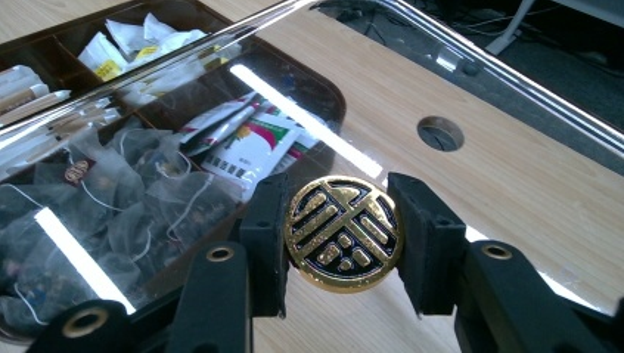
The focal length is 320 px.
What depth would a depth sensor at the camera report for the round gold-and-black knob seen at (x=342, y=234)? about 8.4 cm
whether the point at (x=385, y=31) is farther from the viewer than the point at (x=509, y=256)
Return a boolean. true
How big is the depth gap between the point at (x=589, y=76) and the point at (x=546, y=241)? about 127.9 cm
